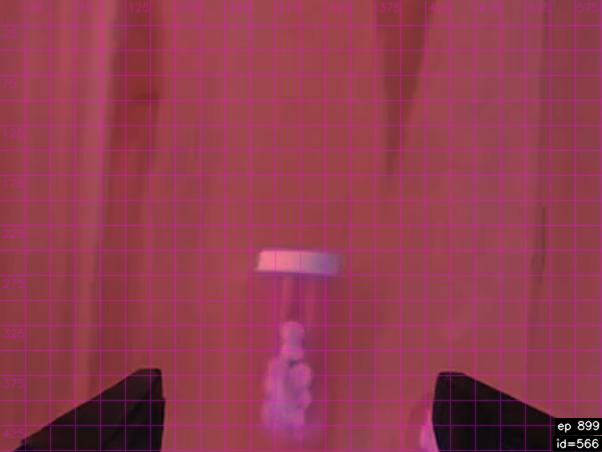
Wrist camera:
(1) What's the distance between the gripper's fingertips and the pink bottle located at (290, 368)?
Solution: Around 12.0 cm
